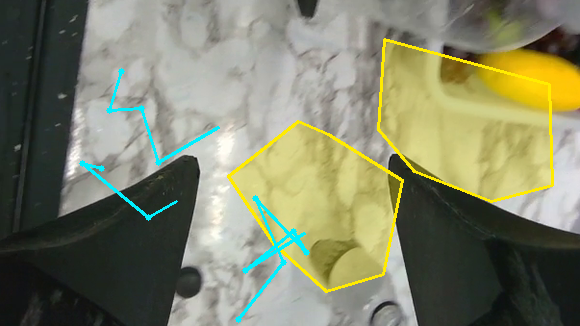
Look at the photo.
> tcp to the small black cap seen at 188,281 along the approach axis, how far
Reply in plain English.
The forward offset of the small black cap seen at 188,281 from the gripper's fingertips along the gripper's pointing direction is 4 centimetres.
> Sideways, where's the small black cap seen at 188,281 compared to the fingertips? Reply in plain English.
Taken left-right from the claw, the small black cap seen at 188,281 is located 12 centimetres to the left.
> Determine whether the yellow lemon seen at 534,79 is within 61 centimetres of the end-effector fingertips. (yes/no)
yes
